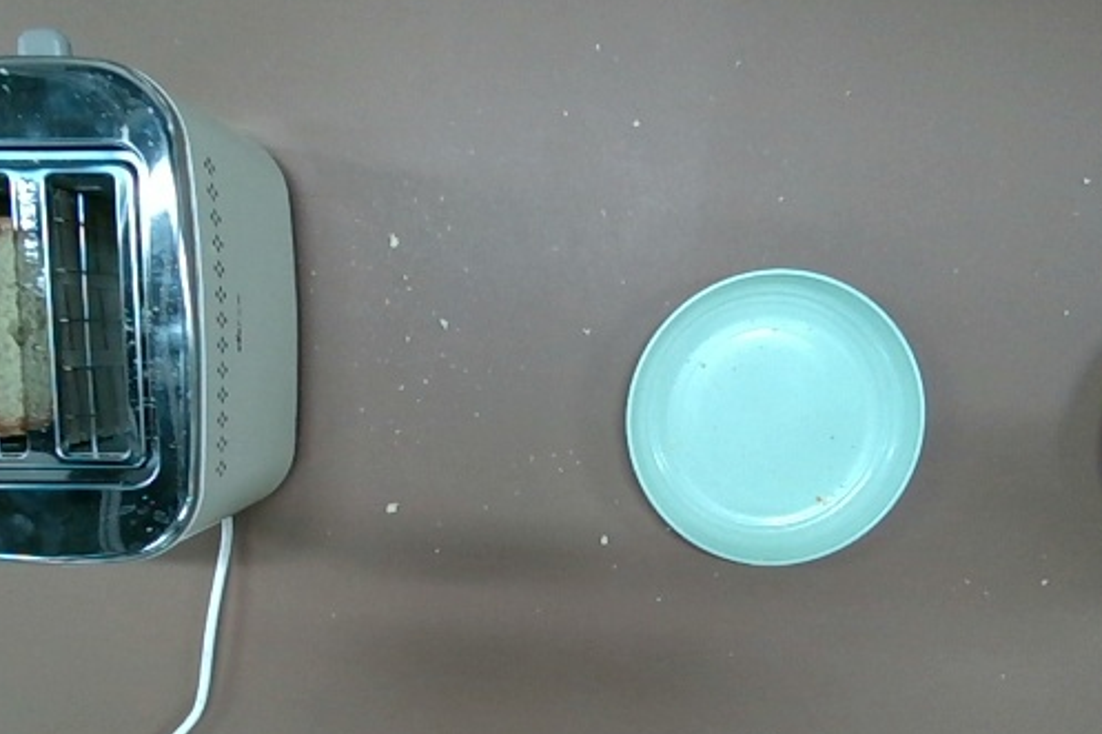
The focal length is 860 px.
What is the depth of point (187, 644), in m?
0.622
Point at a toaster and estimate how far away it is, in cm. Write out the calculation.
Pixel: (149, 216)
Endpoints: (77, 58), (106, 560)
Size in the image = sqrt((106 - 77)**2 + (560 - 58)**2) = 503 px
True size ~ 24.3 cm
Depth = focal length * true size / size in the image = 860 * 24.3 / 503 = 41.5 cm
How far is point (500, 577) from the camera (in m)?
0.610
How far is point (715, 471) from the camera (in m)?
0.587
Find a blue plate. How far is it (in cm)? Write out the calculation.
Pixel: (777, 409)
Endpoints: (628, 418), (923, 418)
Size in the image = 923 - 628 = 295 px
True size ~ 19.6 cm
Depth = focal length * true size / size in the image = 860 * 19.6 / 295 = 57.1 cm
